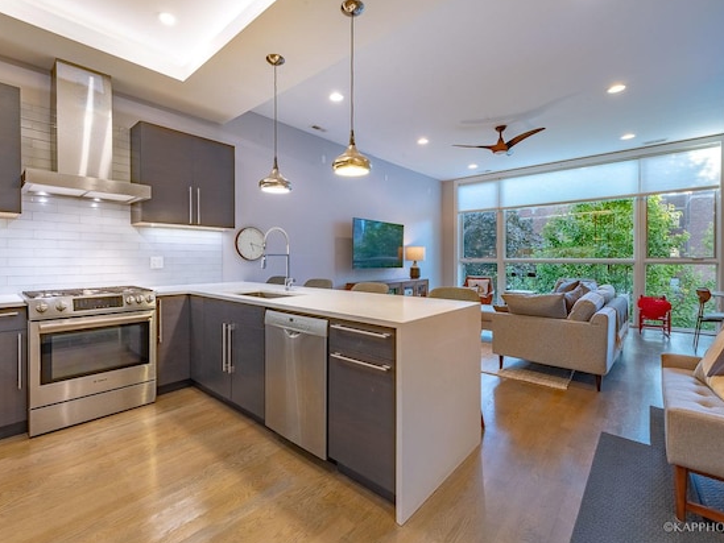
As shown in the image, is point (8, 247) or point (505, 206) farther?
point (505, 206)

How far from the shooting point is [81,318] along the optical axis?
2.43m

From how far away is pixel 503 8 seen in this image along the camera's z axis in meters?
2.62

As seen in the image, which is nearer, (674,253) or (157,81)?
(157,81)

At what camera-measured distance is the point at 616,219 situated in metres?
6.42

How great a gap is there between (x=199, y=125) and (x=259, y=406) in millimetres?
3131

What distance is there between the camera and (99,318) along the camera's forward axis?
2511 millimetres

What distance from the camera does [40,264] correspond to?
279 centimetres

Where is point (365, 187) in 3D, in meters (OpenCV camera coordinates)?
(0.05, -1.47, 6.10)

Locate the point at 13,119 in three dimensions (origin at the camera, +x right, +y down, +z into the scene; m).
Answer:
(-2.53, -1.10, 2.42)

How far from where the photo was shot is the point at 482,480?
6.30 feet

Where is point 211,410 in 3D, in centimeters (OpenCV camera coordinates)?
(-120, 111, 271)

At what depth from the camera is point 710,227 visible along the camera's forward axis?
565cm

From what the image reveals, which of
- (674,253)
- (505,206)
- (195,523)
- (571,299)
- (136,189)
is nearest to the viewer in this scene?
(195,523)

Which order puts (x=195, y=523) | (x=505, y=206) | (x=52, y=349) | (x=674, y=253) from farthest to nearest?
(x=505, y=206) > (x=674, y=253) > (x=52, y=349) > (x=195, y=523)

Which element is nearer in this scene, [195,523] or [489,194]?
[195,523]

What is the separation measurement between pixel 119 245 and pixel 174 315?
37.1 inches

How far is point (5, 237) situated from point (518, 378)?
183 inches

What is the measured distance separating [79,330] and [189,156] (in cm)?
184

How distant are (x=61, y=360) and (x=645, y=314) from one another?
7069mm

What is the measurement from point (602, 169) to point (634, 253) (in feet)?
5.34

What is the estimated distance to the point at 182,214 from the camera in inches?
131

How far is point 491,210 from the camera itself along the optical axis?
25.5 ft
